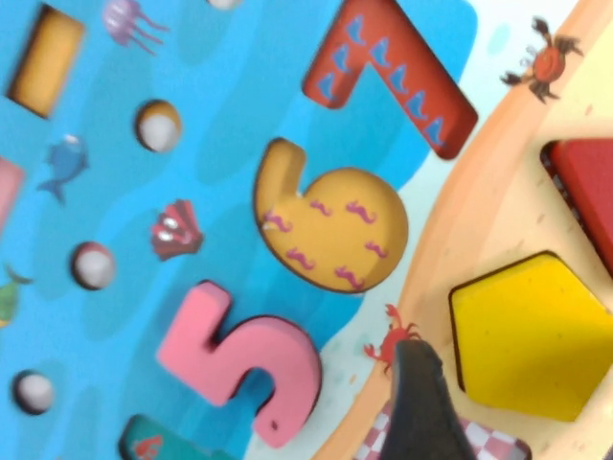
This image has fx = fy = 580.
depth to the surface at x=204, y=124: 124 mm
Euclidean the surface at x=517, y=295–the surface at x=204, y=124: 72 mm
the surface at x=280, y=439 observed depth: 121 mm
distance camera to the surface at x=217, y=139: 124 mm
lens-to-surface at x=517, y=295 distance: 111 mm
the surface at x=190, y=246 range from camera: 125 mm
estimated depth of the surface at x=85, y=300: 129 mm
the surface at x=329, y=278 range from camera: 122 mm
